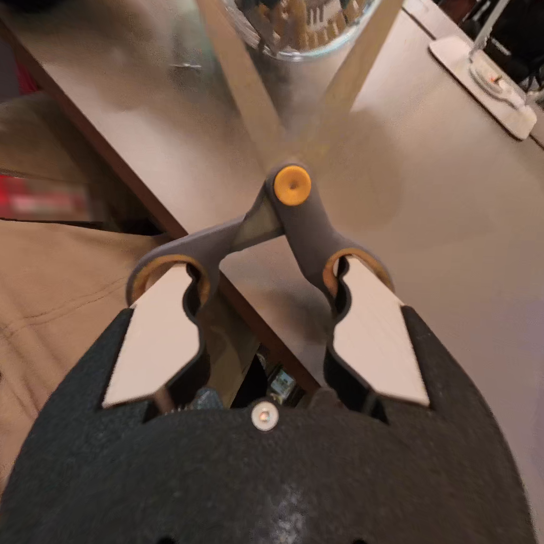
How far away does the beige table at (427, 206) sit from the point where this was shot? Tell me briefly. 9.1 inches or so.
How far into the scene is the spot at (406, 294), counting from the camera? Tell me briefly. About 7.2 inches.
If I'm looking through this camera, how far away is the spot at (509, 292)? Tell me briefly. It's 8.9 inches away.
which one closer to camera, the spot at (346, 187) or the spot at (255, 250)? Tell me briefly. The spot at (255, 250), I think.
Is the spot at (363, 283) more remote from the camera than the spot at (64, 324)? Nope
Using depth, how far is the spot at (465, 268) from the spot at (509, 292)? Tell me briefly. About 2.2 inches, straight-line.
